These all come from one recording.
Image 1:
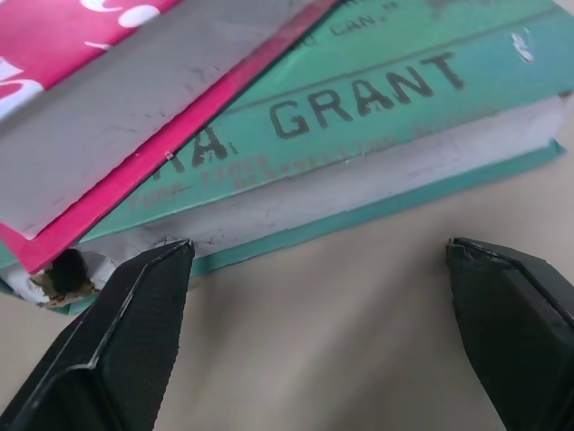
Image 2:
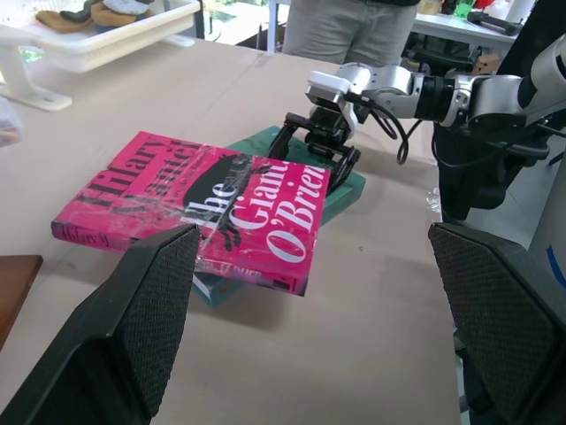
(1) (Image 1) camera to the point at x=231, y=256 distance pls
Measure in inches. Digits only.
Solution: 4.4
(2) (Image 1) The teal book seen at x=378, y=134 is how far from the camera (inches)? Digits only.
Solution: 3.6
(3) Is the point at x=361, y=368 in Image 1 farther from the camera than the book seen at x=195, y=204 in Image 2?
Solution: No.
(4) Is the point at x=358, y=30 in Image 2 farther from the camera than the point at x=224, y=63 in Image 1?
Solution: Yes.
